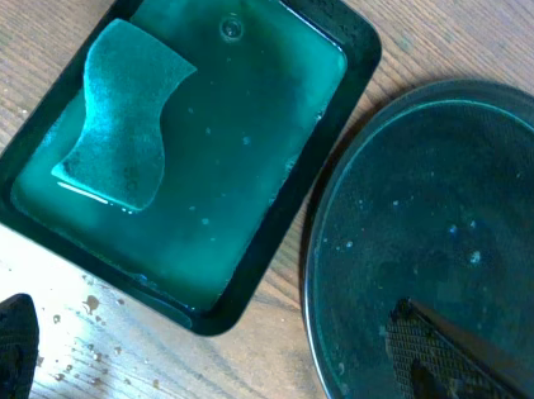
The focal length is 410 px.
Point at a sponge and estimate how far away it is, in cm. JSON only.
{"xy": [136, 71], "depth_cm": 27.7}
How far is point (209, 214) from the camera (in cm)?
31.7
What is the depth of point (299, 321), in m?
0.333
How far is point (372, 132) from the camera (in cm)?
35.3
